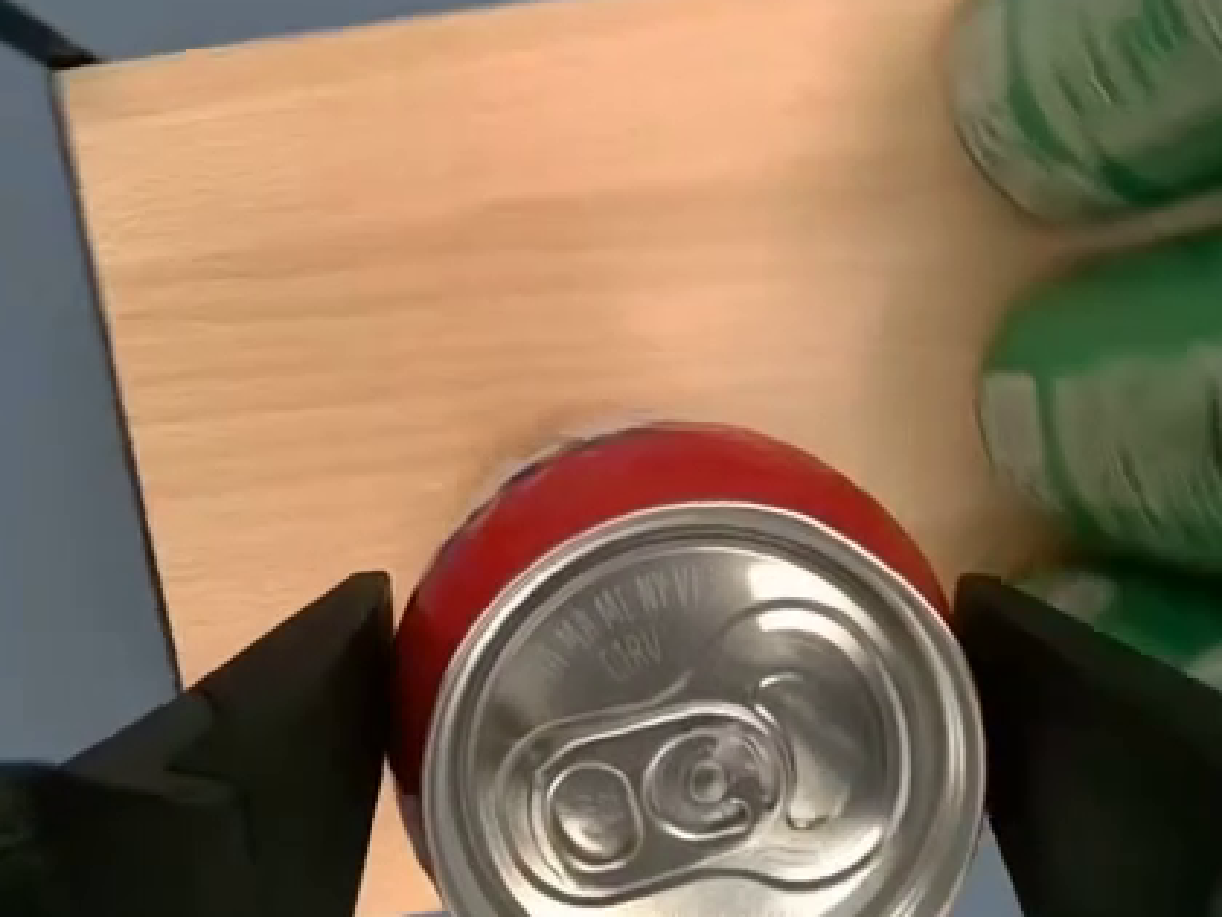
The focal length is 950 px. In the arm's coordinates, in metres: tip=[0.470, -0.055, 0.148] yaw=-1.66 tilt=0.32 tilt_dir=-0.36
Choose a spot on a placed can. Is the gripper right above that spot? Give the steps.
Placed can: pixel (688, 729)
Going straight down, the gripper lands at: (685, 621)
Gap right in the picture ≈ -0.005 m
Gap up in the picture ≈ -0.004 m
Picture right, in the arm's axes = (cos(yaw), sin(yaw)) = (cos(-1.66), sin(-1.66)) = (-0.089, -0.996)
Picture up, in the arm's axes = (-sin(yaw), cos(yaw)) = (0.996, -0.089)
Move = gap right × picture right + gap up × picture up = -0.005 × (-0.089, -0.996) + (-0.004) × (0.996, -0.089) = (-0.004, 0.005) m
New position = tip + move = (0.470, -0.055) + (-0.004, 0.005) = (0.466, -0.050) m
Distance to move = √((-0.004)² + 0.005²) = 0.006 m
Lined up (within 0.02 m)? 0.006 < 0.02, so yes
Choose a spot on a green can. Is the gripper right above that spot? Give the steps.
Green can: pixel (1185, 62)
Going straight down, the gripper lands at: (685, 621)
Gap right in the picture ≈ 0.078 m
Gap up in the picture ≈ 0.075 m
Picture right, in the arm's axes = (cos(yaw), sin(yaw)) = (cos(-1.66), sin(-1.66)) = (-0.089, -0.996)
Picture up, in the arm's axes = (-sin(yaw), cos(yaw)) = (0.996, -0.089)
Move = gap right × picture right + gap up × picture up = 0.078 × (-0.089, -0.996) + 0.075 × (0.996, -0.089) = (0.068, -0.084) m
New position = tip + move = (0.470, -0.055) + (0.068, -0.084) = (0.538, -0.139) m
Distance to move = √(0.068² + (-0.084)²) = 0.108 m
Lined up (within 0.02 m)? 0.108 ≥ 0.02, so no
